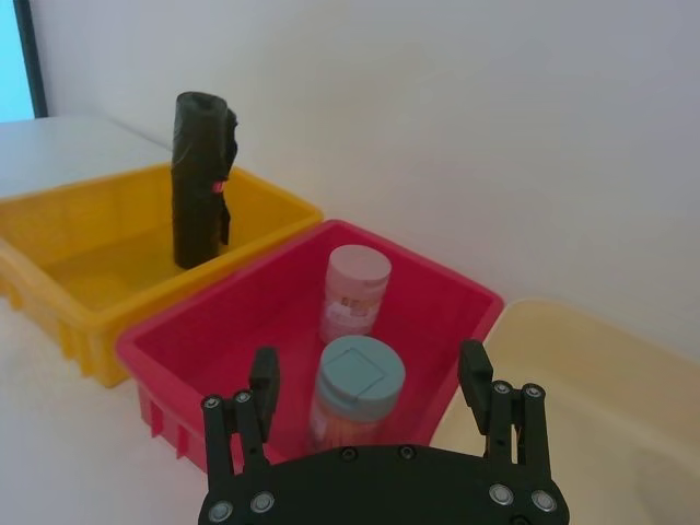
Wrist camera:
Q1. From this vantage point, how far off is the spot at column 277, row 222? Measure in mm. Answer in a sentence.
A1. It's roughly 449mm from the lens.

Q2. i need the depth for the spot at column 579, row 411
Measure in mm. Tell me briefly.
A2. Approximately 366mm.

Q3. From this vantage point, how far off is the spot at column 416, row 302? Measure in mm. Tell me briefly.
A3. Somewhere near 400mm.

Q4. How far from the camera would you say the spot at column 201, row 27 is? Measure in mm. Answer in a sentence.
A4. I'd say 538mm.

Q5. Give an estimate of the distance between the spot at column 416, row 302 and the spot at column 206, row 31. Measure in mm. Tell me briefly.
A5. Roughly 430mm.

Q6. Which one is farther, camera-wise: the spot at column 206, row 31 or the spot at column 557, row 456? Tell me briefly.
A6. the spot at column 206, row 31

Q7. What distance separates the spot at column 277, row 222 from the spot at column 579, row 411? Measure in mm. Tell me briefly.
A7. 332mm or so.

Q8. If you stretched a string from the spot at column 592, row 276 straight to the spot at column 557, row 456, how long would it be? Measure in mm. Answer in a sentence.
A8. It's about 179mm.

